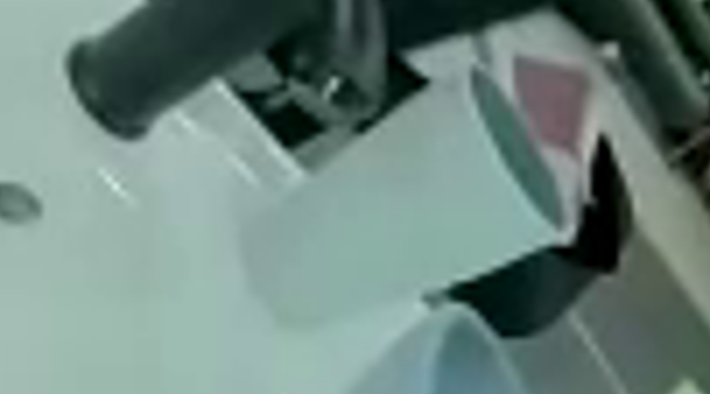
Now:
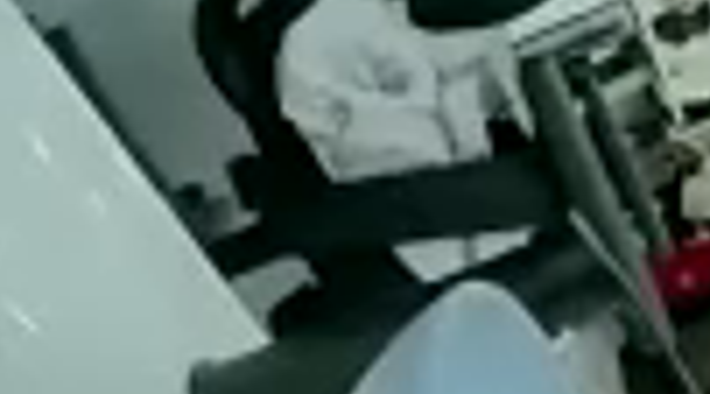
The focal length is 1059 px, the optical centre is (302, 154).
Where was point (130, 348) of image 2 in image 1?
out of view
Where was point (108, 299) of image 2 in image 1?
out of view
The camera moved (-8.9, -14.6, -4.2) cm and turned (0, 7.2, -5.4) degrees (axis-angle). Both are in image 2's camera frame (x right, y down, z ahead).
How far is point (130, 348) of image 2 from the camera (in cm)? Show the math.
In image 1: out of view, so can't triangulate
Estimated depth ~ 41.6 cm
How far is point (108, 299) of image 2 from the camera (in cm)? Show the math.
In image 1: out of view, so can't triangulate
Estimated depth ~ 41.2 cm
